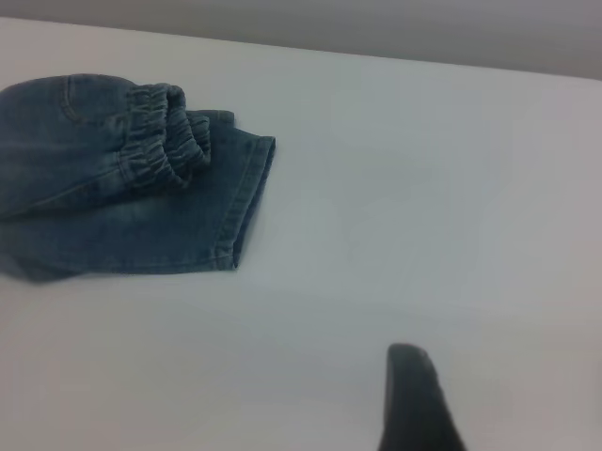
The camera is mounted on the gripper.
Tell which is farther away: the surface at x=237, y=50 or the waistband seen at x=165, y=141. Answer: The surface at x=237, y=50.
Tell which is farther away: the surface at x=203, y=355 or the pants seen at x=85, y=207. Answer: The pants seen at x=85, y=207.
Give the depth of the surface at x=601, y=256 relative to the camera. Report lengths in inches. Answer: 21.2 inches.
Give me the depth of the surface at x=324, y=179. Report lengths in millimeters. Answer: 604 millimeters.
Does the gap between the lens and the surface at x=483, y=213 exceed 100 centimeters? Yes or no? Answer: No.
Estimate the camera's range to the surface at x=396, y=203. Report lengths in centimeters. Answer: 58.2 centimeters.
